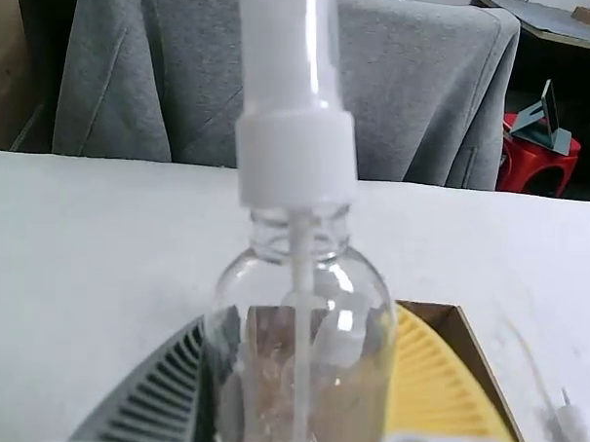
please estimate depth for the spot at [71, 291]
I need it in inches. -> Approximately 12.8 inches.
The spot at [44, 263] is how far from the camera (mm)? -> Approximately 342 millimetres.
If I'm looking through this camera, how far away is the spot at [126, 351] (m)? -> Approximately 0.296 metres.
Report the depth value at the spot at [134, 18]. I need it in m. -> Approximately 0.444 metres.
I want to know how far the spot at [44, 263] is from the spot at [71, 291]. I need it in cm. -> Approximately 3.9 centimetres.
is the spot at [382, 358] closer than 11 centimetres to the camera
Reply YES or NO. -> YES.
